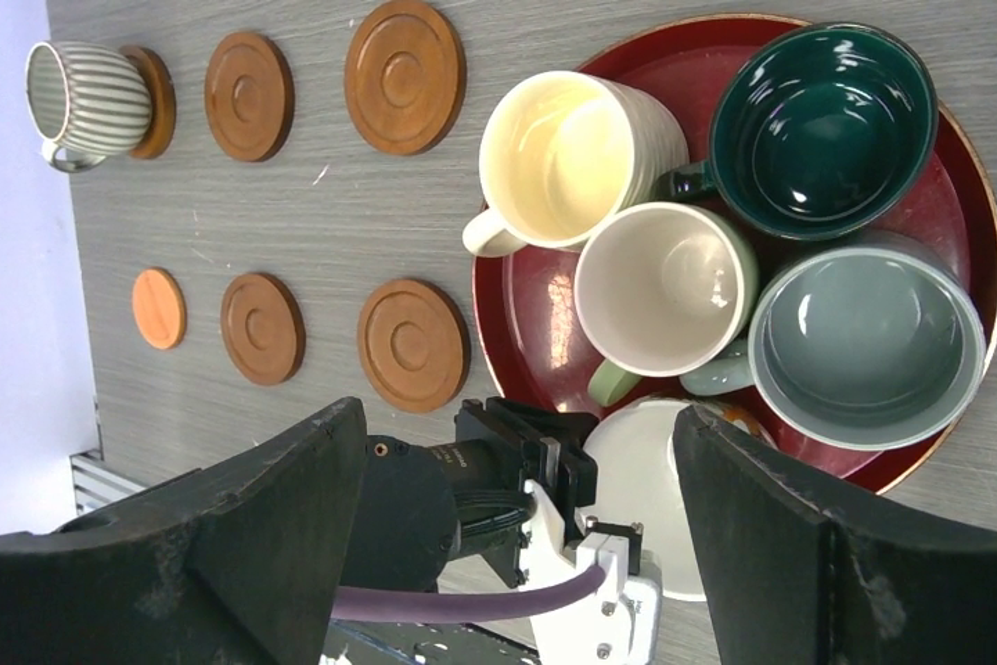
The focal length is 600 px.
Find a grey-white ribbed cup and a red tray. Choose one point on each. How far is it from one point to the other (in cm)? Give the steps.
Grey-white ribbed cup: pixel (87, 96), depth ≈ 53.3 cm
Red tray: pixel (679, 61), depth ≈ 35.5 cm
Difference across the image ≈ 49.0 cm
Depth difference = 53.3 − 35.5 = 17.8 cm
Distance = √(difference across the image² + depth difference²) = √(49.0² + 17.8²) = 52.1 cm
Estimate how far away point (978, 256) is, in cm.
29.3
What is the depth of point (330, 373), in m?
0.55
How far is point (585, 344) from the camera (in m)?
0.42
